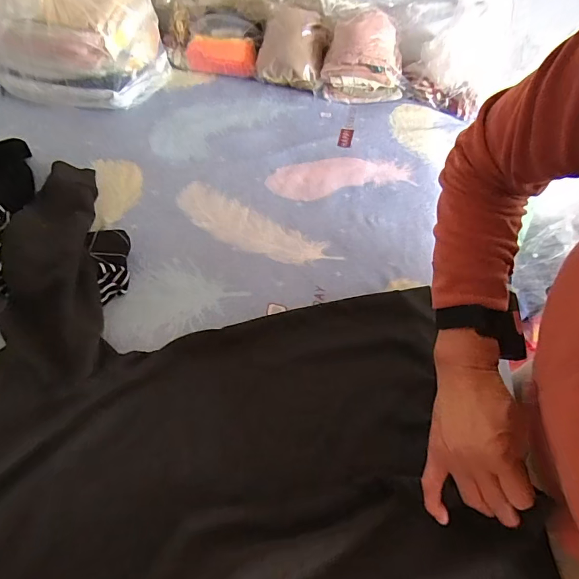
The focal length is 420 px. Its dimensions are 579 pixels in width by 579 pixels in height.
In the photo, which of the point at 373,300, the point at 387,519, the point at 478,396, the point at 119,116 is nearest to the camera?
the point at 478,396

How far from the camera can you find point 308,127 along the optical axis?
0.914 meters

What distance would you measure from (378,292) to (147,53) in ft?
2.536

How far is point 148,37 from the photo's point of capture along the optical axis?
916mm

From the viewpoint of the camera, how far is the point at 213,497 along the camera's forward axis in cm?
46.0

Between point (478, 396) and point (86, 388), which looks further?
point (86, 388)

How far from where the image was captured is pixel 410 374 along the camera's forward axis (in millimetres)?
575

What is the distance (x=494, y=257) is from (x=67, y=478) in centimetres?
48.9

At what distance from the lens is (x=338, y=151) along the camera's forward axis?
0.873m

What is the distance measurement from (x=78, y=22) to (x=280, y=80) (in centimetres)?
45.8

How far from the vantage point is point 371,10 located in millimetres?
930

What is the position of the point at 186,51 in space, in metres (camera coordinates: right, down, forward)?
(-0.272, -0.633, 1.043)

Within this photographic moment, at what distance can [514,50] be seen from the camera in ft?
3.291

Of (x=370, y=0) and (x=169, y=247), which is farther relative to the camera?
(x=370, y=0)

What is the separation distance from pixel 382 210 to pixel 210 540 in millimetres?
570

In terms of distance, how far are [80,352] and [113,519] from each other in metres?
0.185

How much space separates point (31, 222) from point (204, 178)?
0.308 meters

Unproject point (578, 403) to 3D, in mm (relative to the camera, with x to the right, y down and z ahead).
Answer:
(188, 72, 287)

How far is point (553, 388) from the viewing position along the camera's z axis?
314mm

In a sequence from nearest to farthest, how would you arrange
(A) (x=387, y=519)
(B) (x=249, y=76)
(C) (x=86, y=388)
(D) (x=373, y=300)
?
(A) (x=387, y=519) < (C) (x=86, y=388) < (D) (x=373, y=300) < (B) (x=249, y=76)

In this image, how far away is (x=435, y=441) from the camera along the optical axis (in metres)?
0.418

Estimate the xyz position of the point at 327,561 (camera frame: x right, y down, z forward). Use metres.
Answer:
(0.035, 0.253, 0.430)

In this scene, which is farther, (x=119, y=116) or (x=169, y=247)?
(x=119, y=116)
